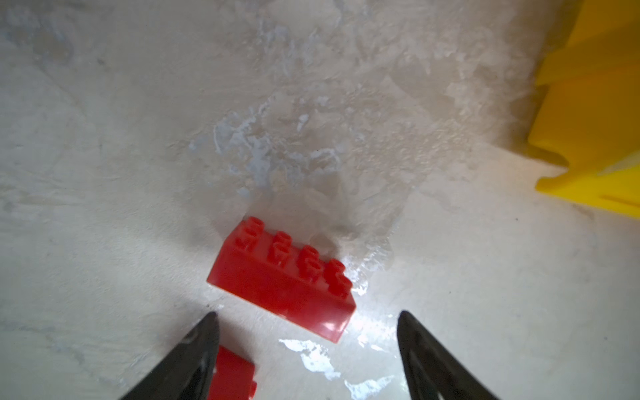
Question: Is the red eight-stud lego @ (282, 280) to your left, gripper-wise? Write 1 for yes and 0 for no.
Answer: 1

